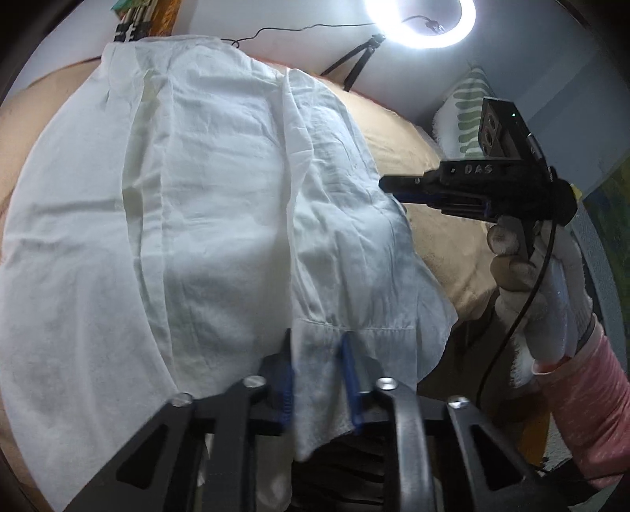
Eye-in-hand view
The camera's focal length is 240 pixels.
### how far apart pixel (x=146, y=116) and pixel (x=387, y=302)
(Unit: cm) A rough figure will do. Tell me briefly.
25 centimeters

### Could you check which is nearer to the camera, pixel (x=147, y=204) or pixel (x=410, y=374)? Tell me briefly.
Going with pixel (x=147, y=204).

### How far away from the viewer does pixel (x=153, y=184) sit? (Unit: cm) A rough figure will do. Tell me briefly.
The camera is 12 centimeters from pixel (x=153, y=184).

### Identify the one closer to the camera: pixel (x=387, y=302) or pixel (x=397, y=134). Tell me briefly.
That would be pixel (x=387, y=302).

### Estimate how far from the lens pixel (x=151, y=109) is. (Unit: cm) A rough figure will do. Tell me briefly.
I'd estimate 14 centimeters.

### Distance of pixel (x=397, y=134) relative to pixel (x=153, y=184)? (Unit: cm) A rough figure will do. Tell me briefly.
That's roughly 49 centimeters.

